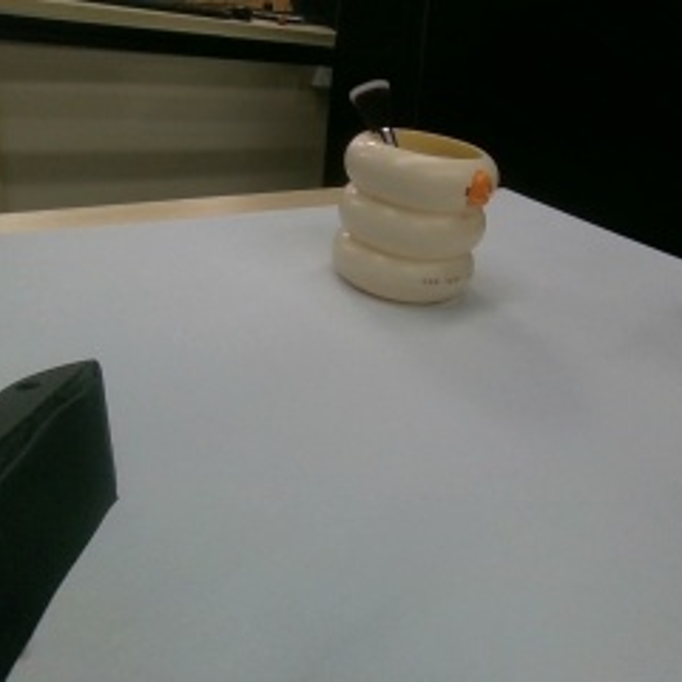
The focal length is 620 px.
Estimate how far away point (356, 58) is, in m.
1.443
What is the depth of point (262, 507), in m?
0.235
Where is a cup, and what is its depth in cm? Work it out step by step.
Location: (424, 180)
Endpoints: (341, 202), (483, 231)
Size in the image = √((483 − 341)² + (231 − 202)²) = 145 px
Actual size ≈ 9.4 cm
Depth = focal length × actual size ÷ size in the image = 620 × 9.4 ÷ 145 = 40.2 cm
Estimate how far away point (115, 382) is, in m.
0.289
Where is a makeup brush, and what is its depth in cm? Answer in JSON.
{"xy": [370, 92], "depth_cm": 39.9}
